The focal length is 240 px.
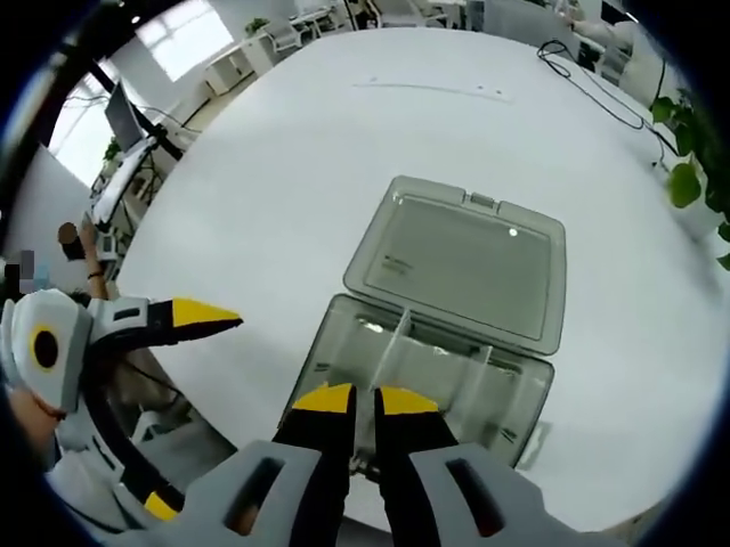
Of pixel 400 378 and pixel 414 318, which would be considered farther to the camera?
pixel 400 378

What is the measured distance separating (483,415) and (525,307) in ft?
0.289

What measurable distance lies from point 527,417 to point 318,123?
427 mm

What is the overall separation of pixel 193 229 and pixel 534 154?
0.493 m

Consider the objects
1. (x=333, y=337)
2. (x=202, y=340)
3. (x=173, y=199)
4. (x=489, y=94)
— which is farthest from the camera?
(x=173, y=199)

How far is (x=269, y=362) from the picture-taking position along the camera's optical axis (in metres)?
0.204

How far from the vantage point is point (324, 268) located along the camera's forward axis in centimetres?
22.3

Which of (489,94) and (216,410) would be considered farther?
(489,94)

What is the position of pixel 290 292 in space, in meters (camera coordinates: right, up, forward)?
(-0.072, -0.013, 0.223)

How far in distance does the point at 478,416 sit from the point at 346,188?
0.252 m

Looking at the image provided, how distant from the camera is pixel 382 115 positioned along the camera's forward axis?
28.7cm

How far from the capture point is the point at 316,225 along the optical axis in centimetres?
24.2

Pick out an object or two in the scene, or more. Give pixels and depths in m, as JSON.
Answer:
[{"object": "box", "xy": [520, 409], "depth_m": 0.126}]

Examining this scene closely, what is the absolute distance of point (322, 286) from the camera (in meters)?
0.217

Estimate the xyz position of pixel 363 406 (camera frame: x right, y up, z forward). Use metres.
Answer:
(-0.002, -0.101, 0.172)

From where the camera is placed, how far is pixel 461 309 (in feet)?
0.518

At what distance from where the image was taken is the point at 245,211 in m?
0.280

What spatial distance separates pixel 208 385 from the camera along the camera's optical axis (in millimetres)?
211
